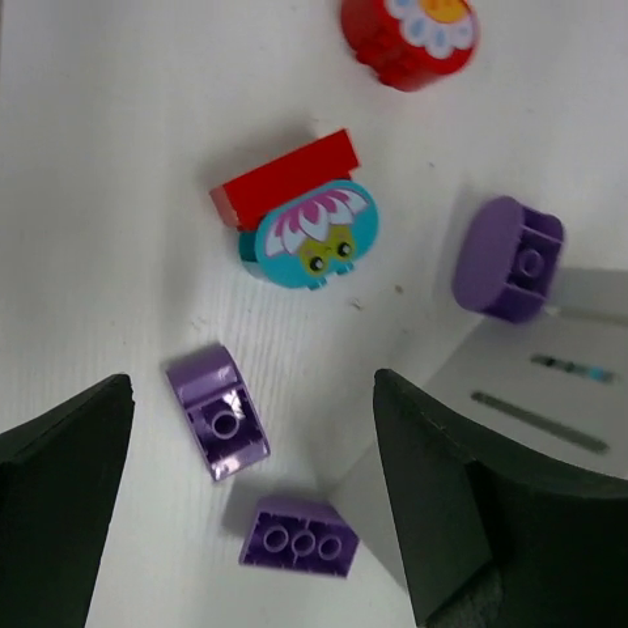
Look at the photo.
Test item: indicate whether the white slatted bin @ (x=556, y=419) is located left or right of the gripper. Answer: right
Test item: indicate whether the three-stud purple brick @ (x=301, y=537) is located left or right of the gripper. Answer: right
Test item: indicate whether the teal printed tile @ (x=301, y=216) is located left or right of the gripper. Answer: right
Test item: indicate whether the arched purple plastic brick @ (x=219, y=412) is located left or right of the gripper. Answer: left
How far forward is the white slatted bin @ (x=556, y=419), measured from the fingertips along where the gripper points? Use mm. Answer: 27 mm
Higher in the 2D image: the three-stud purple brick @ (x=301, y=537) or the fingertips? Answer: the fingertips
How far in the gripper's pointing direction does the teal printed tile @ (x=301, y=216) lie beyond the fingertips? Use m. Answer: 0.103 m
